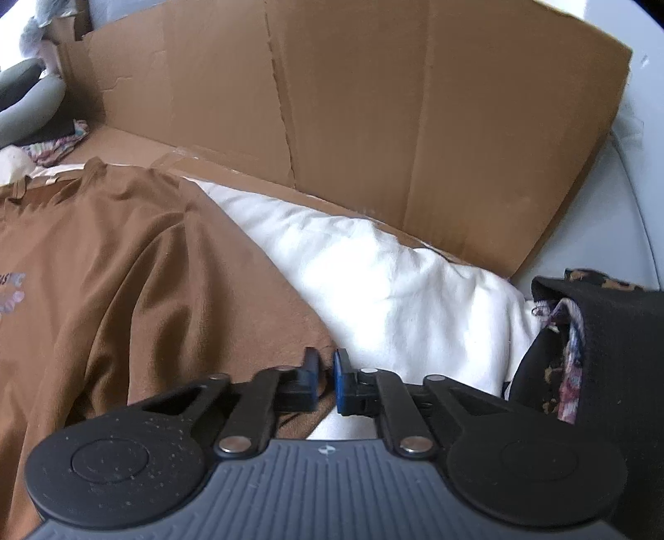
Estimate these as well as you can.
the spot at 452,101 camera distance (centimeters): 15
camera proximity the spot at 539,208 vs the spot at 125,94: spot at 539,208
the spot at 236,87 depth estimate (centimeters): 25
